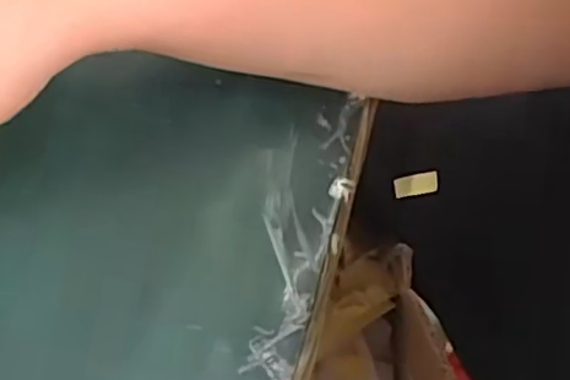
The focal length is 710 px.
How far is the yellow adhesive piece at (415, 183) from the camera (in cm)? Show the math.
Edge pixels: (393, 190), (439, 182)
Physical span ≈ 3.5 cm
Apparent span = √((439 - 393)² + (190 - 182)²) = 47 px
Depth = focal length · physical span / apparent span = 710 · 3.5 / 47 = 52.9 cm
